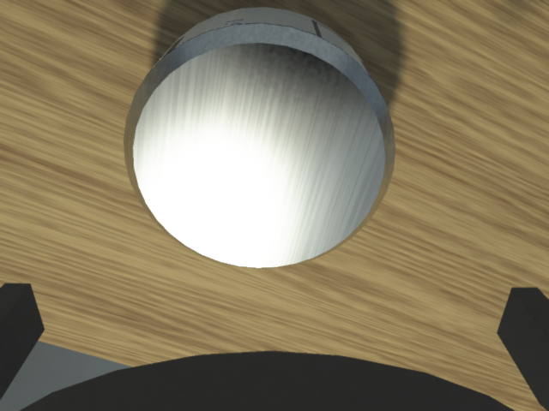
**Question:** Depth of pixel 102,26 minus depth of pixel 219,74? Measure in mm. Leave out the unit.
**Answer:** 27

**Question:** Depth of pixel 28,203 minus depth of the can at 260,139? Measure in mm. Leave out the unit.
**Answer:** 54

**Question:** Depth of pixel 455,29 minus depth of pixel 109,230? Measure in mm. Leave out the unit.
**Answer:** -45

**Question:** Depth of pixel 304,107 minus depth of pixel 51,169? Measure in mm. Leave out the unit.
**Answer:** -51

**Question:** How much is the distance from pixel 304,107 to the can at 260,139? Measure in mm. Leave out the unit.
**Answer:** 16

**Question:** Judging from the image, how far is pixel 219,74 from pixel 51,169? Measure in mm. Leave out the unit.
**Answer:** 95

